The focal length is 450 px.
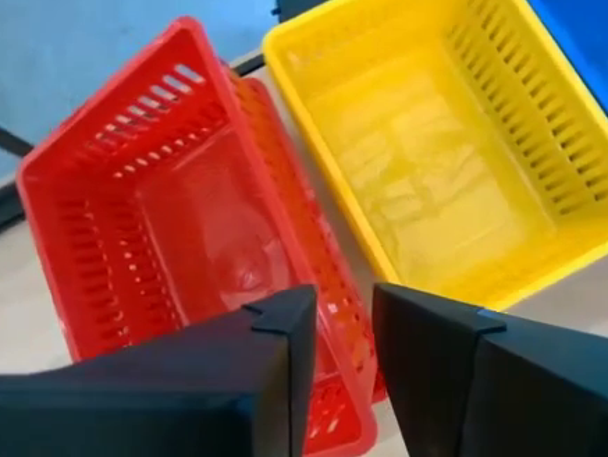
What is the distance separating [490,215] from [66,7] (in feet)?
4.467

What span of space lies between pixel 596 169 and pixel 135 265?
0.795ft

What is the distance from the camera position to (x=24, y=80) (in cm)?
118.4

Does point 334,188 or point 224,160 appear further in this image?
point 224,160

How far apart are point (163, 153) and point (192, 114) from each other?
0.038 m

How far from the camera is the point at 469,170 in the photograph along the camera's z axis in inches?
10.41

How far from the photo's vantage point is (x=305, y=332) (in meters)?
0.082

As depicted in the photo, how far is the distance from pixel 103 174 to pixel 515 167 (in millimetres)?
237

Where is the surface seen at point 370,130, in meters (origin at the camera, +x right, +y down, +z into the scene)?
(0.040, -0.059, 0.272)

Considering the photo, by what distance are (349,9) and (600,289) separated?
23.7 centimetres

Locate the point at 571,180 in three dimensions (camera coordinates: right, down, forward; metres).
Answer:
(0.136, -0.025, 0.230)

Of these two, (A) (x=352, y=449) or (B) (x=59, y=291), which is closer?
(A) (x=352, y=449)

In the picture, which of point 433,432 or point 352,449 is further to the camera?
point 352,449

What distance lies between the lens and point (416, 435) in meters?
0.073

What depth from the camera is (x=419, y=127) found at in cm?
26.9

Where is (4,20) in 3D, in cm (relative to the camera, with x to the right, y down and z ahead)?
(-82.3, -57.2, 122.2)

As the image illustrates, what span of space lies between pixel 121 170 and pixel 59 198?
1.62 inches

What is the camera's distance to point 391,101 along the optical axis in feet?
0.896

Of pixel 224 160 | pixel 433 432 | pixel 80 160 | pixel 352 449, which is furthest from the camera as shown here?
pixel 224 160

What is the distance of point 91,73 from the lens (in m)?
1.178

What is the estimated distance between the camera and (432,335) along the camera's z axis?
0.075 metres

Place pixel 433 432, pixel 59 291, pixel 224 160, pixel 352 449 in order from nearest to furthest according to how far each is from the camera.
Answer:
pixel 433 432 < pixel 352 449 < pixel 59 291 < pixel 224 160

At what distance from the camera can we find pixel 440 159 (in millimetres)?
266
